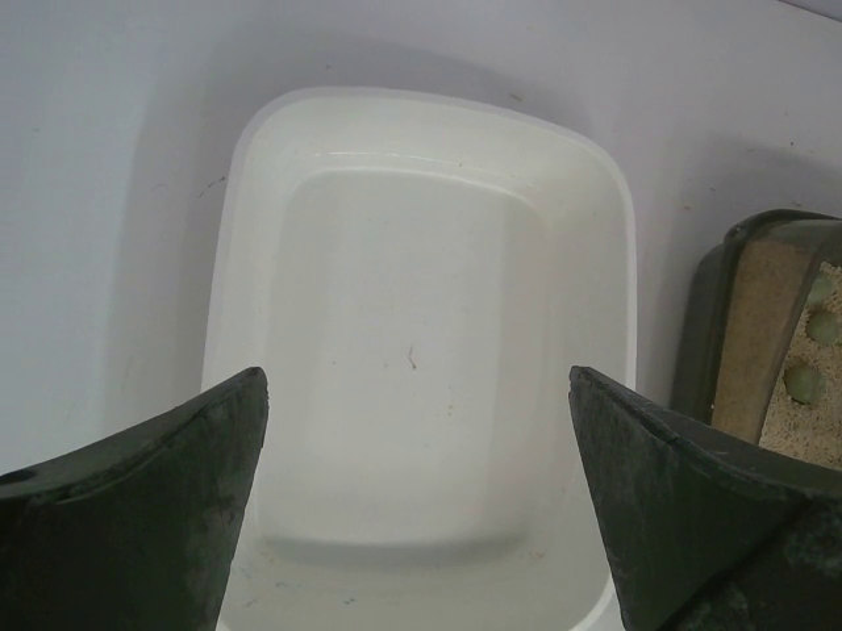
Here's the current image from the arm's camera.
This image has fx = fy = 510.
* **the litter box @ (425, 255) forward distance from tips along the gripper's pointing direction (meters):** 0.22
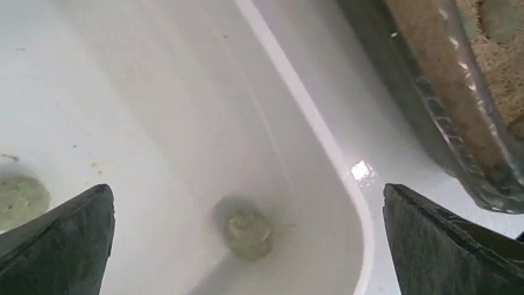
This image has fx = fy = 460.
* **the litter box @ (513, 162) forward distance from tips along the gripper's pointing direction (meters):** 0.09
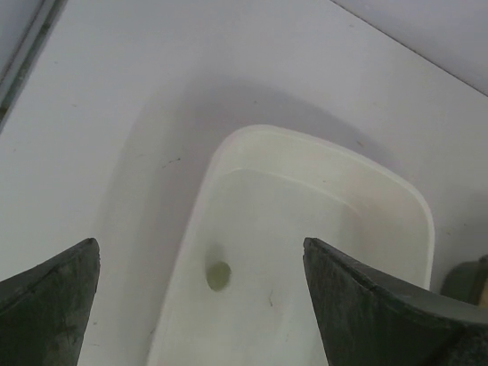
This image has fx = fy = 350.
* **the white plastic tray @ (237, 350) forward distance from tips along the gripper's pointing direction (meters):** 0.04
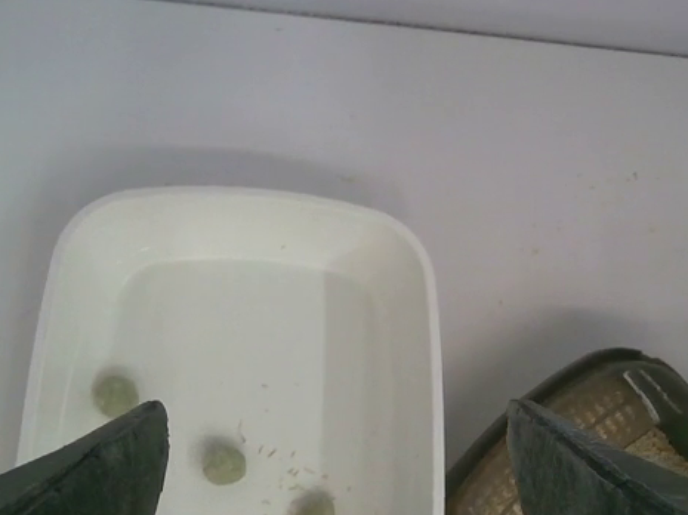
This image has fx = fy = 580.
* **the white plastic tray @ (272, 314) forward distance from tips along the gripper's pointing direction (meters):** 0.25
